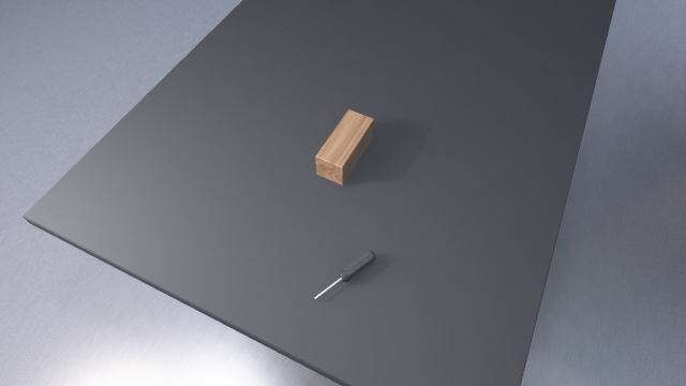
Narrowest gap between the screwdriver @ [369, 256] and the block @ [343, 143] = 14 centimetres
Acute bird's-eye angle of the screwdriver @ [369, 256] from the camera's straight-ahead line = 51°
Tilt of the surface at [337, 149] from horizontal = 0°
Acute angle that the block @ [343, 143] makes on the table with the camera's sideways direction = 62°
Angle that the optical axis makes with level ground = 57°
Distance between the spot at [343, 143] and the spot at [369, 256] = 21 centimetres
